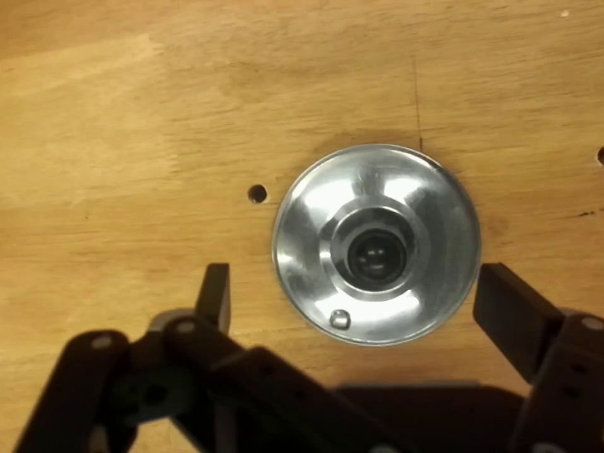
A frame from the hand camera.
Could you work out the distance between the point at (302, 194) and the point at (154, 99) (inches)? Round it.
Approximately 4in.
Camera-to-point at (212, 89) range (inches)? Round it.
Approximately 9in.
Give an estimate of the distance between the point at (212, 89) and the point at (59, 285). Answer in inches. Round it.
Approximately 5in.
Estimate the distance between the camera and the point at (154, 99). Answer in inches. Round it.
Approximately 9in.
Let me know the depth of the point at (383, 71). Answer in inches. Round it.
Approximately 9in.
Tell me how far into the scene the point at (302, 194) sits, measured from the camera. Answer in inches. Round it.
Approximately 8in.
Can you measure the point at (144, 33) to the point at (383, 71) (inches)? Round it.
Approximately 5in.
